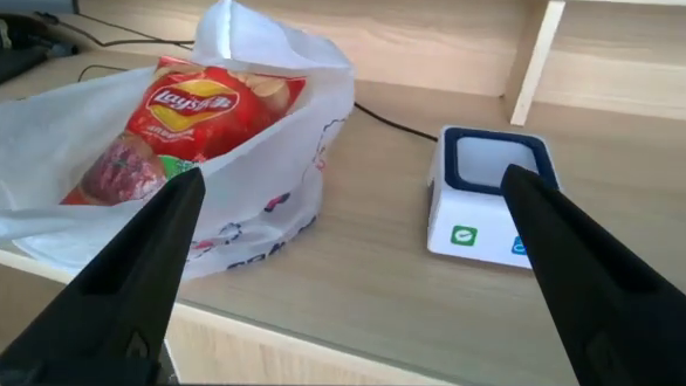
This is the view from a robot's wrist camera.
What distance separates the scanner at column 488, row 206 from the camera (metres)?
0.292
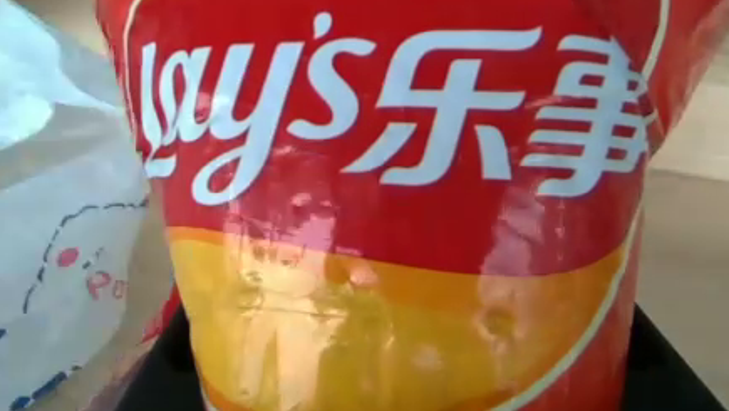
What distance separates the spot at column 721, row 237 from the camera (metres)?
0.393
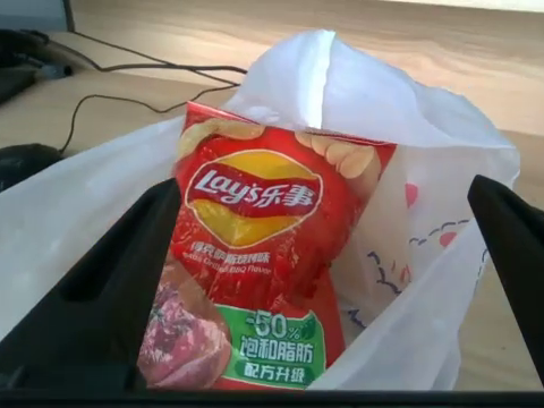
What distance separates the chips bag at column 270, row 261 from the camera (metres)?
0.190
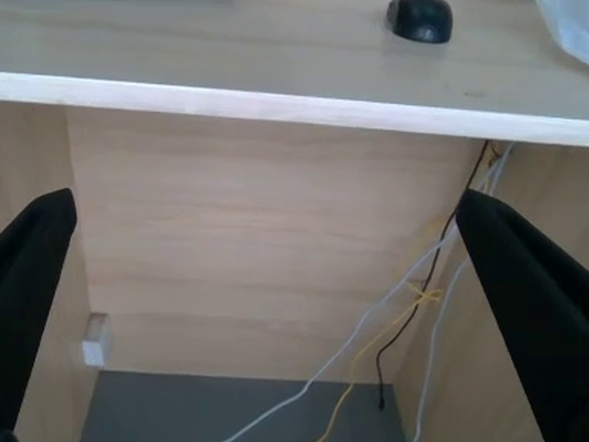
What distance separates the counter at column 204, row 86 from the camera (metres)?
0.307
